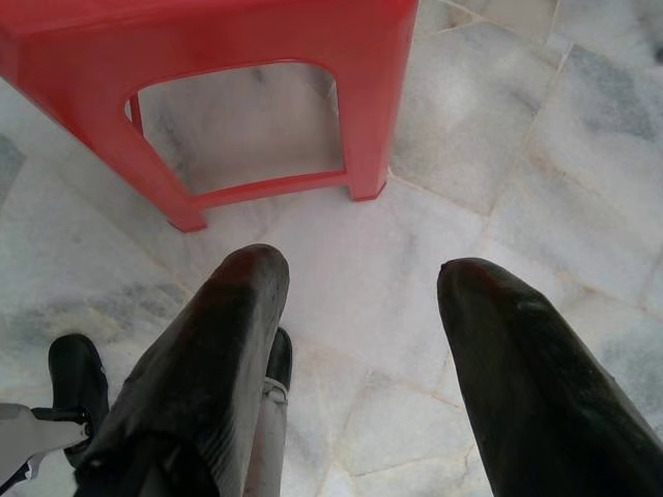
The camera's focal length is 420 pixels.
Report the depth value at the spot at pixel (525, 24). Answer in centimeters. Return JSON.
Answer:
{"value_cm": 68.9}
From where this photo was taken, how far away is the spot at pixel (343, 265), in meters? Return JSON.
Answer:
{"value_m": 0.642}
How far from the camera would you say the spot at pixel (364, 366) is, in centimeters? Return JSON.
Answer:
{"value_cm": 62.9}
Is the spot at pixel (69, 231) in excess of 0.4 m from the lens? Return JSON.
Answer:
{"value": true}
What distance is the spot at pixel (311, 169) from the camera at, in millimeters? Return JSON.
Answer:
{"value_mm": 649}
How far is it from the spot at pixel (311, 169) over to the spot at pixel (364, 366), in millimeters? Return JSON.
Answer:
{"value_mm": 313}
